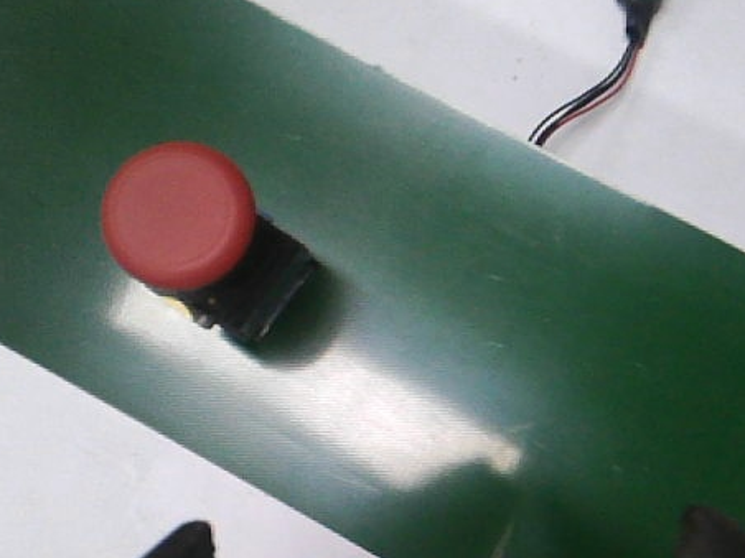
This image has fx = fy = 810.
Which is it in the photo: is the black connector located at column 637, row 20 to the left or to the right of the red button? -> right
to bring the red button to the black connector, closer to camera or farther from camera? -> farther
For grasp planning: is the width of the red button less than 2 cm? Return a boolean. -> false
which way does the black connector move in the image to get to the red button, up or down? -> down
